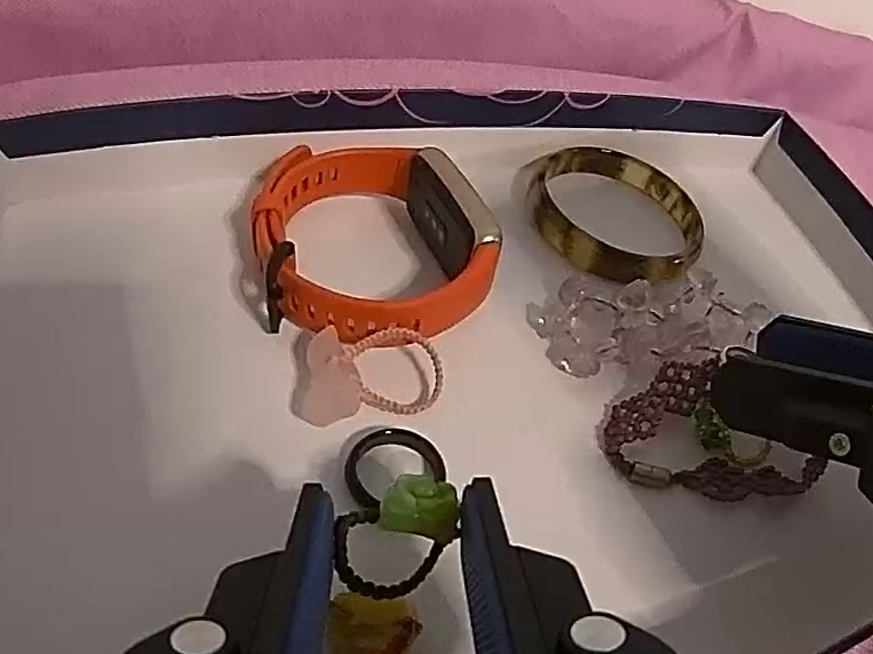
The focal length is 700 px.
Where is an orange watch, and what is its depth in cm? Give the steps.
Location: (452, 218)
Opposite edges: (252, 243), (500, 247)
Apparent span = √((500 − 252)² + (247 − 243)²) = 248 px
Physical span ≈ 6.3 cm
Depth = focal length × physical span ÷ apparent span = 700 × 6.3 ÷ 248 = 17.8 cm
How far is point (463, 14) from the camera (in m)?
0.274
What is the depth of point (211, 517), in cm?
14.1
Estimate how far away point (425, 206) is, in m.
0.198
